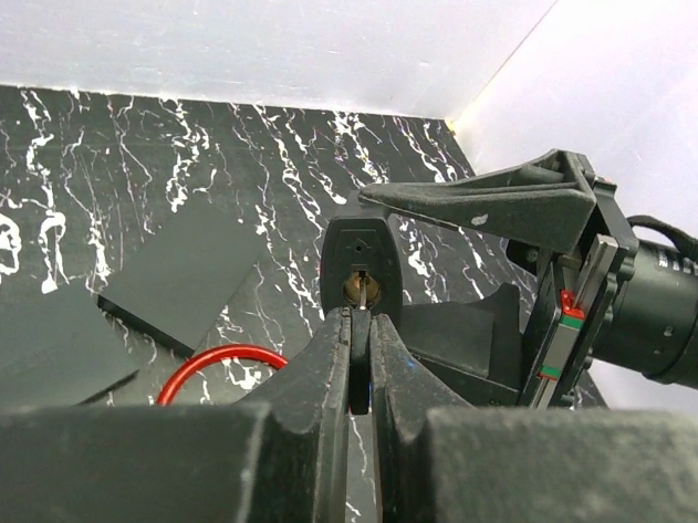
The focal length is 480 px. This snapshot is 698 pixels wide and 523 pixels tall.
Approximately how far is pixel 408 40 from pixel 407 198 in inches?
24.62

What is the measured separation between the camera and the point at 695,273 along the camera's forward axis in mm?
182

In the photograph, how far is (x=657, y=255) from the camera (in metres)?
0.187

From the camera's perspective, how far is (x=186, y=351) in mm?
457

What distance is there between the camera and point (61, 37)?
0.517 m

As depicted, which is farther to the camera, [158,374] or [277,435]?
[158,374]

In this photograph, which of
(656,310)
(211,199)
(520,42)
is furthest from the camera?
(520,42)

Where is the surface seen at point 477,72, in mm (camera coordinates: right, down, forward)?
(227, -334, 836)

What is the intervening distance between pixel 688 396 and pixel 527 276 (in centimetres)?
28.1

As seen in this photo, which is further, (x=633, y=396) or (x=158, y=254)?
(x=633, y=396)

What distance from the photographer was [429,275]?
0.680 m

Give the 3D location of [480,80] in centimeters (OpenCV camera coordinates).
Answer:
(23.9, -32.8, 85.6)

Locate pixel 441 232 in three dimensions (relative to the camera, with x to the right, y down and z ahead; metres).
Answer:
(0.145, -0.045, 0.742)

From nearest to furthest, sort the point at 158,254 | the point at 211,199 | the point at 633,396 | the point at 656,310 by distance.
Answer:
the point at 656,310
the point at 158,254
the point at 211,199
the point at 633,396

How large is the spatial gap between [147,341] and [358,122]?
1.625 ft

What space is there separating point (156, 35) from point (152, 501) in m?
0.631

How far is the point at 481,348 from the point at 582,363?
4.2cm

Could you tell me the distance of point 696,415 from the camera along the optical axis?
25.37 inches

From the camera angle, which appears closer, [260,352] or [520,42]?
[260,352]

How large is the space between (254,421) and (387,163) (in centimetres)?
75.5

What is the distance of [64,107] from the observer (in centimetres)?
55.0

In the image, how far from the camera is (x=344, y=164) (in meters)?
0.719

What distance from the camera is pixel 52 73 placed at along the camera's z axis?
1.793ft
